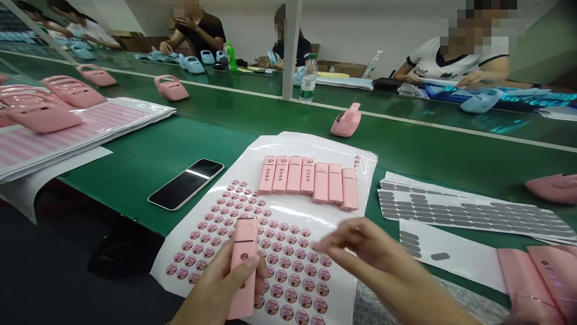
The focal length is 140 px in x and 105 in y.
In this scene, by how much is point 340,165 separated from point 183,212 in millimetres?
365

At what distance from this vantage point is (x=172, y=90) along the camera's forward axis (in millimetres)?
616

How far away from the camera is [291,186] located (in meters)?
0.292

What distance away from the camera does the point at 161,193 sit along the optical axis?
30.6 cm

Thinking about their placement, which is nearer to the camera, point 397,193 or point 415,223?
point 415,223

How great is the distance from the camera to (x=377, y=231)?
13.8 centimetres

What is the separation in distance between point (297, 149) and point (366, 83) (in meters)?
0.990

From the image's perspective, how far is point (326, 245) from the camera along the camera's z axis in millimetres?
154

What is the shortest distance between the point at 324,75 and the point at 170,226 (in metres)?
1.289

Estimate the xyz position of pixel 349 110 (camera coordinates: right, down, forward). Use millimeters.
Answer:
(195, -211, 413)

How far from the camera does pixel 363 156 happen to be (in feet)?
1.292

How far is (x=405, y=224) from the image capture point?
27.8cm

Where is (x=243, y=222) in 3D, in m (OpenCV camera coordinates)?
(-0.053, 0.103, 0.188)

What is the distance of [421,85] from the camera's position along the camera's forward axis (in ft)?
3.047

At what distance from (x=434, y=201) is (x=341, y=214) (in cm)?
22.4

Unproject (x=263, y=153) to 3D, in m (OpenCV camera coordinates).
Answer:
(-0.051, -0.040, 0.362)

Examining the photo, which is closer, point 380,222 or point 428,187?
point 380,222

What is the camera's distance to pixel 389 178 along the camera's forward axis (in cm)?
35.0

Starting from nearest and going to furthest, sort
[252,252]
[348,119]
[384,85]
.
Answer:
[252,252] < [348,119] < [384,85]

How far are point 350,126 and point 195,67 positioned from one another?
120.3 centimetres

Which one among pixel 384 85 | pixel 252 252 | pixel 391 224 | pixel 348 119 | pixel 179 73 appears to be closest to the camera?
pixel 252 252

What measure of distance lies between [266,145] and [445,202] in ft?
1.477
